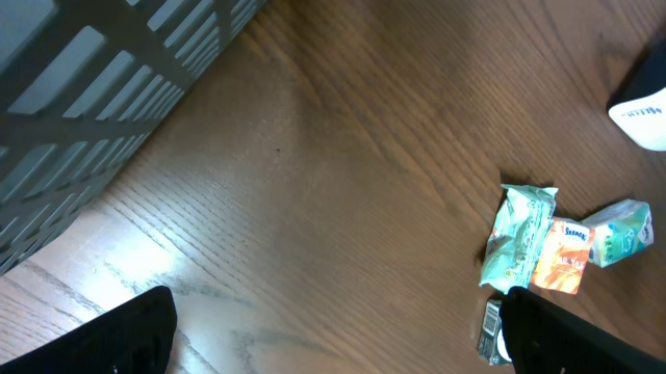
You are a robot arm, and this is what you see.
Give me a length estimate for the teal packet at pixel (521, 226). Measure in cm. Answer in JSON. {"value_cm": 11}
